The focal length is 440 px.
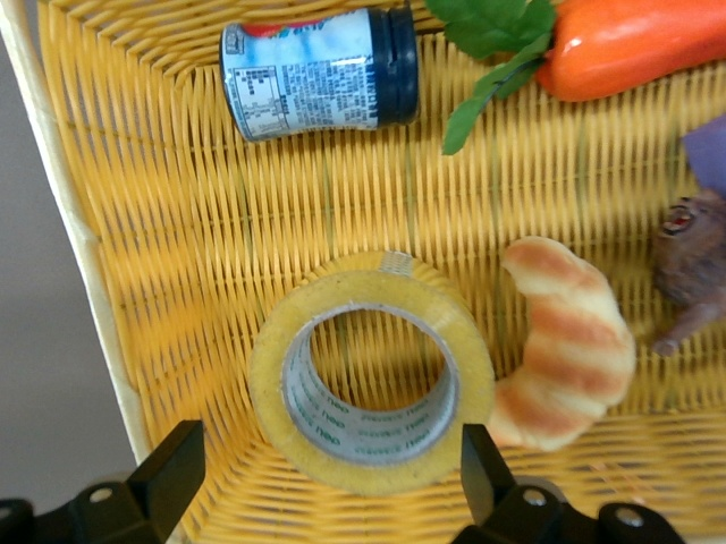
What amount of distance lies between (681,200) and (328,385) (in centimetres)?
20.7

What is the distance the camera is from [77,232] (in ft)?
0.591

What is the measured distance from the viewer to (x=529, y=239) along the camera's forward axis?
0.219m

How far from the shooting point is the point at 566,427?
8.54 inches

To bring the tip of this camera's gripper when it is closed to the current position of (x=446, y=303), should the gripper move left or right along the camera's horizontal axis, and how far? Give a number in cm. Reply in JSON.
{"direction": "right", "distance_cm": 4.5}

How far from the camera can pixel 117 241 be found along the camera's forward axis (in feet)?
0.641

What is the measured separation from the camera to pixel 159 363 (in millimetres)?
214

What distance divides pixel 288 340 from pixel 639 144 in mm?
201

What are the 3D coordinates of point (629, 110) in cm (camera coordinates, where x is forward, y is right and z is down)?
(21.7, 13.2, -8.2)

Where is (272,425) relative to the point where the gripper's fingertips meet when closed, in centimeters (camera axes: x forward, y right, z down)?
(4.8, -3.4, 1.4)

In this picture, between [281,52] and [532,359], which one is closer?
[281,52]

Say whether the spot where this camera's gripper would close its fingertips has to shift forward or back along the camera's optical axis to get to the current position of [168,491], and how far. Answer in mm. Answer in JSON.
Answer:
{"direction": "back", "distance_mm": 41}

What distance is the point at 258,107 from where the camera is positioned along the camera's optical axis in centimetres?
18.0

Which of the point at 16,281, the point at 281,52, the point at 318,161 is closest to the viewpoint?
the point at 281,52

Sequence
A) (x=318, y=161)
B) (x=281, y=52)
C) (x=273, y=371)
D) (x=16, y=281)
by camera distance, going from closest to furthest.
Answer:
(x=281, y=52) → (x=273, y=371) → (x=318, y=161) → (x=16, y=281)

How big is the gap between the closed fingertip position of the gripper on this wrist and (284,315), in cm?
6.0

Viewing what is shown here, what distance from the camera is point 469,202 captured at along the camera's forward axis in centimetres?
23.4

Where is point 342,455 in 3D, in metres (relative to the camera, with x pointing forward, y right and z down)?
(0.216, -0.012, 0.089)

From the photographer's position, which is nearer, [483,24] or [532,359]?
[483,24]

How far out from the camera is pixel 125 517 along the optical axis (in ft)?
0.320

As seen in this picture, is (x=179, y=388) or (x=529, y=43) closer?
(x=529, y=43)

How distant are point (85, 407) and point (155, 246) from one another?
130 millimetres

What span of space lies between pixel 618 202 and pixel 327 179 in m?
0.153

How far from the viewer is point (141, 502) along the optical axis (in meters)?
0.112

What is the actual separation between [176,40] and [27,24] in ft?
0.175

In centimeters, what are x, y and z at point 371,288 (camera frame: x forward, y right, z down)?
(19.0, 0.2, 0.6)

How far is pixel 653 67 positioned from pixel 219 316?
0.806 feet
